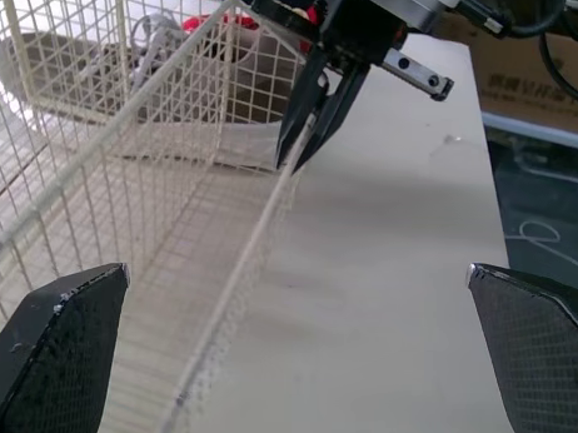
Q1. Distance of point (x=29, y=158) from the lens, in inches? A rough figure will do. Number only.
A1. 14

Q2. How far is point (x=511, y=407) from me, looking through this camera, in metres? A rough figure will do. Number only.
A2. 0.09

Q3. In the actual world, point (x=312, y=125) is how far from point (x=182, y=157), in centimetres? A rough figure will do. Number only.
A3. 13

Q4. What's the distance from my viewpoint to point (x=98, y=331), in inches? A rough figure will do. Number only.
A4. 3

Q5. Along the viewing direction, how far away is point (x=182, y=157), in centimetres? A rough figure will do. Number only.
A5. 38

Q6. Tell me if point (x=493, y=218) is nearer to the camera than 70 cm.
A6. yes

